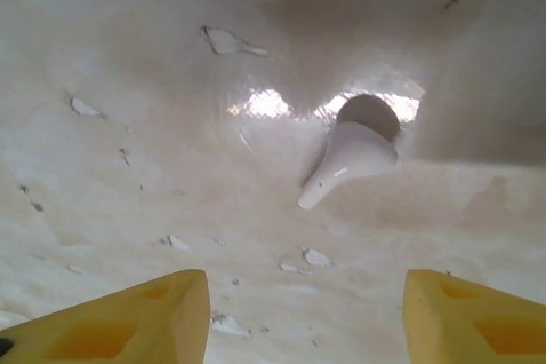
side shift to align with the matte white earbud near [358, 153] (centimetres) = 1.2 to the right
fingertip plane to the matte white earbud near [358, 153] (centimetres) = 2.4
